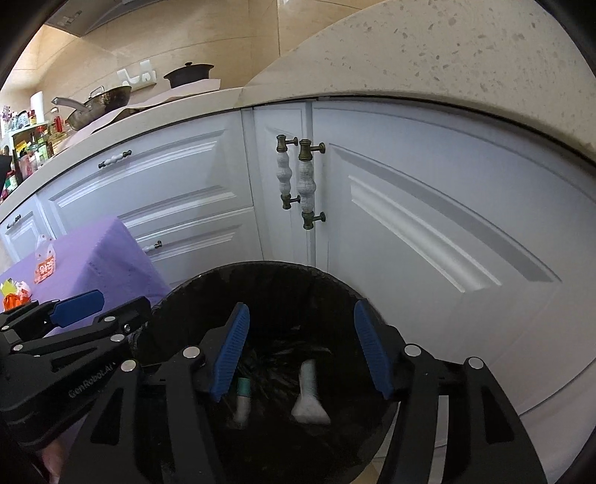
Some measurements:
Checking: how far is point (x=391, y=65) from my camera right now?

8.0 centimeters

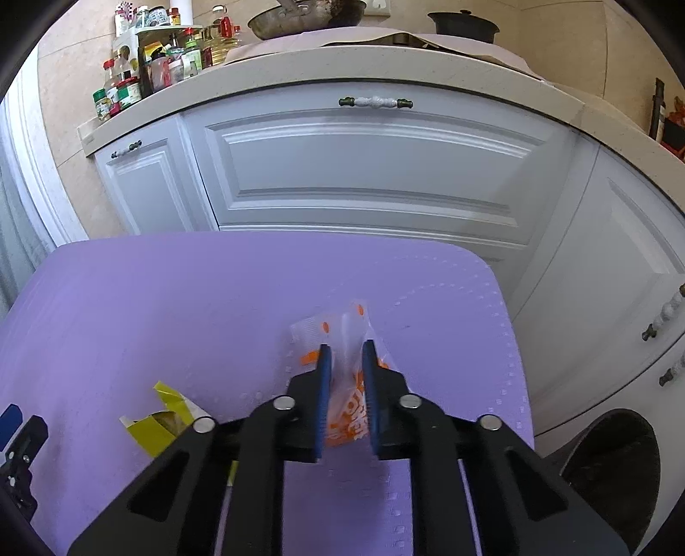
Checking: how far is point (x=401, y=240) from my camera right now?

21.2 centimeters

